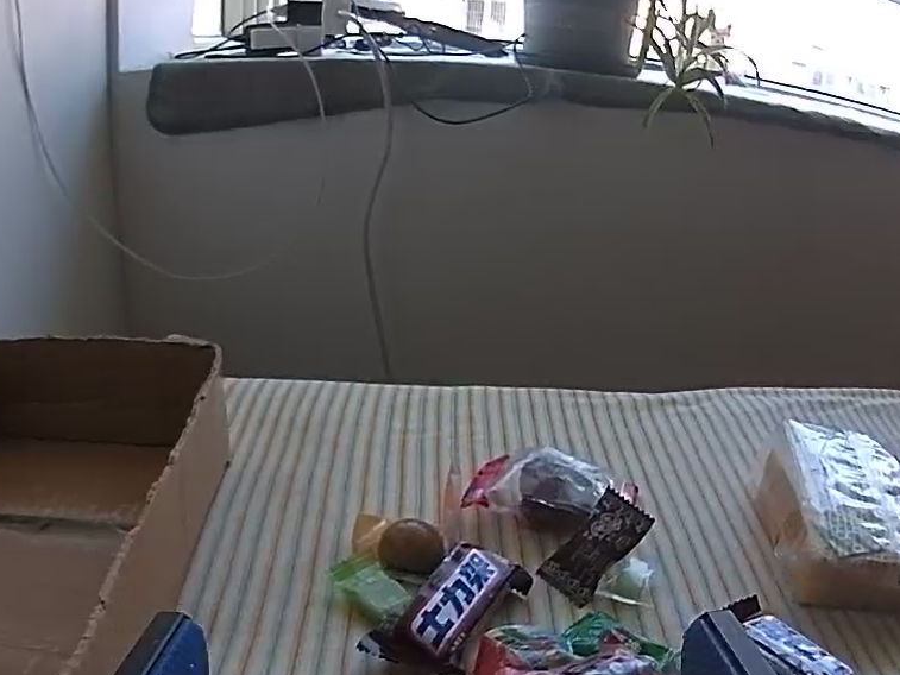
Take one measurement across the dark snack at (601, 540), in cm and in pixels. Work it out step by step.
Actual size: about 5.0 cm
Endpoints: (559, 591), (633, 503)
Size in the image = sqrt((633 - 559)^2 + (591 - 503)^2) = 115 px
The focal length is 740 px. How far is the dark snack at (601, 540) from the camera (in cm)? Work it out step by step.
Depth = focal length * actual size / size in the image = 740 * 5.0 / 115 = 32.2 cm
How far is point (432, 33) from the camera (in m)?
0.99
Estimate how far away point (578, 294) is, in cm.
78.7
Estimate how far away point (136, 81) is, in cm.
66.4
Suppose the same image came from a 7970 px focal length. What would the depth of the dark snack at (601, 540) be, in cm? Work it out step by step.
Depth = focal length * actual size / size in the image = 7970 * 5.0 / 115 = 346.5 cm
